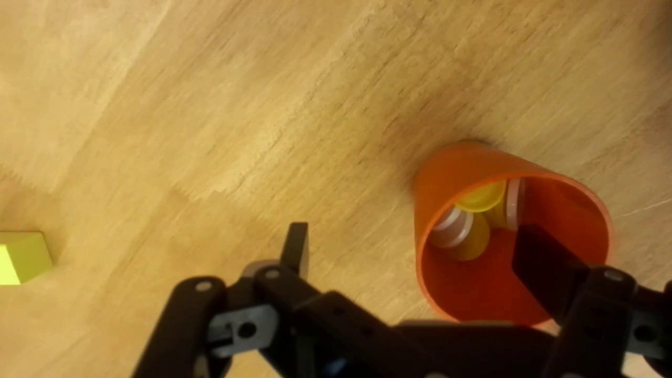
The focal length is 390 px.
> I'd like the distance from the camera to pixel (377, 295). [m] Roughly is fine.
about 0.27 m
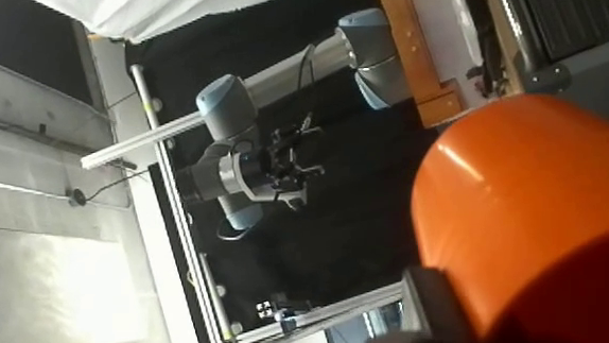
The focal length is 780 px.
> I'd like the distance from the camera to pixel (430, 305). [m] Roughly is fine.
about 0.14 m
